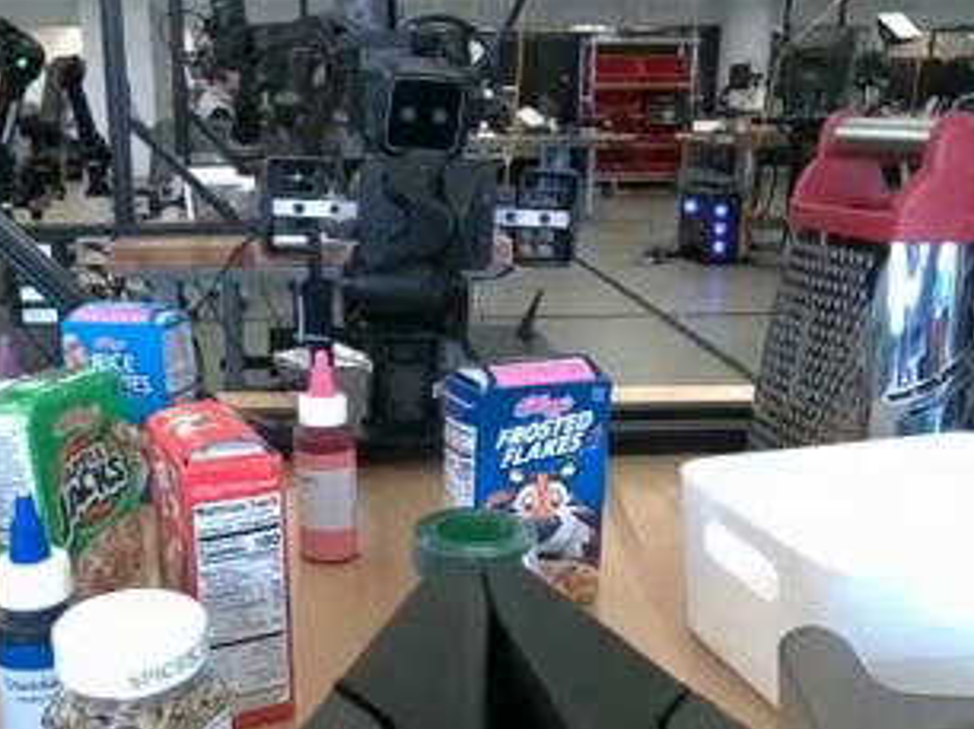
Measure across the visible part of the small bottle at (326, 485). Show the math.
True size ≈ 11.9 cm
Edges: (318, 355), (331, 561)
Size in the image = sqrt((331 - 318)^2 + (561 - 355)^2) = 206 px
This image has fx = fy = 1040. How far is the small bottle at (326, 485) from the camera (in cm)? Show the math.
Depth = focal length * true size / size in the image = 1040 * 11.9 / 206 = 60.1 cm
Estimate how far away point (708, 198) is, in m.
4.713
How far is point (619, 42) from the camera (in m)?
4.747
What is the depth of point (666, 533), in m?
0.636
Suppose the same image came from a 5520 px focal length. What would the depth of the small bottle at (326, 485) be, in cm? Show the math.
Depth = focal length * true size / size in the image = 5520 * 11.9 / 206 = 318.9 cm
